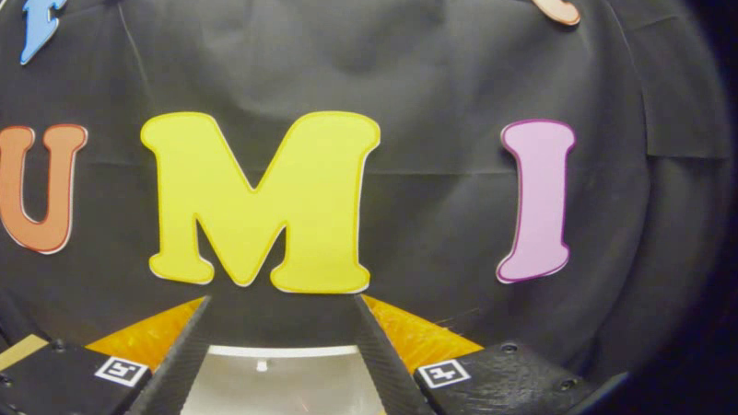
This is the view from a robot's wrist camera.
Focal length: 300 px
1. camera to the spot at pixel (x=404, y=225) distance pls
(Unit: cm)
43.4
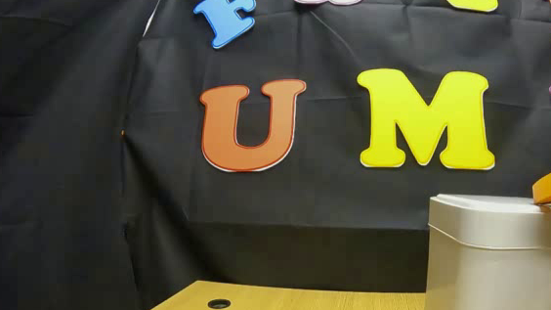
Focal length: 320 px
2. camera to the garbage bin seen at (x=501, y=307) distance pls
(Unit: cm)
23.6
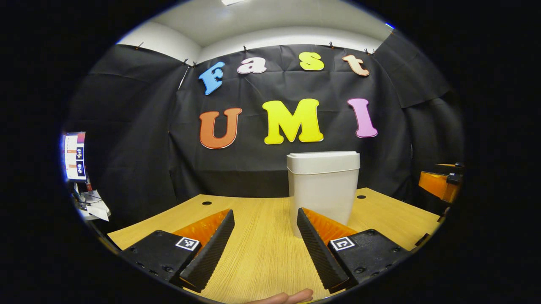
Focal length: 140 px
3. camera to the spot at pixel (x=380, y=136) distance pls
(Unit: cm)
68.4
